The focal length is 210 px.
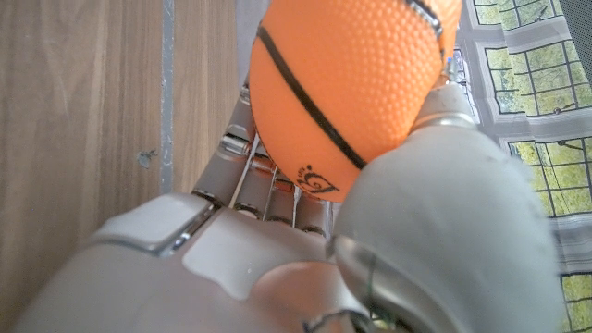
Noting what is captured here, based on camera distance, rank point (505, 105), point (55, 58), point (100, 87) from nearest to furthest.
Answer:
point (55, 58)
point (100, 87)
point (505, 105)

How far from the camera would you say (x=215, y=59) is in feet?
1.317

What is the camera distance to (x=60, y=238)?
126 mm

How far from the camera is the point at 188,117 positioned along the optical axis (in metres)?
0.282

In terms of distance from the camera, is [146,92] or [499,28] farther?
[499,28]

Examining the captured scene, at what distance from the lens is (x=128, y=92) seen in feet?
0.612

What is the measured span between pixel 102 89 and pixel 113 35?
0.166 ft

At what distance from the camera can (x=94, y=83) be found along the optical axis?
15.7 cm

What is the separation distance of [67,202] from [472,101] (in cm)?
69.5

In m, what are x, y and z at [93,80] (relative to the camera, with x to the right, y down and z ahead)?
(-0.157, -0.066, 0.157)

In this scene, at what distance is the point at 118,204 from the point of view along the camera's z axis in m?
0.167

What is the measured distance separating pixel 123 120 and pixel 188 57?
0.164 m

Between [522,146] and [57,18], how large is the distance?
765 mm

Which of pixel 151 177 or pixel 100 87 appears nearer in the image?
pixel 100 87

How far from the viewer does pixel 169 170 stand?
0.234m

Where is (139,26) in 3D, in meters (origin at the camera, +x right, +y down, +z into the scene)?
(-0.163, -0.138, 0.208)

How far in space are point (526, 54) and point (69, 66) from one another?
88.2 centimetres

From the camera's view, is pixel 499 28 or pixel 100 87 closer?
pixel 100 87

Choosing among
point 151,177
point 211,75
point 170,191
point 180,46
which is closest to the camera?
point 151,177

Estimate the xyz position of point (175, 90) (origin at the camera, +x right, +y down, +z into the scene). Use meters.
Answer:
(-0.156, -0.097, 0.258)

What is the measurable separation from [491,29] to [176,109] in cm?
76.3

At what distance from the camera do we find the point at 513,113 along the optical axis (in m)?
0.496

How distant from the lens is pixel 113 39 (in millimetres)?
177
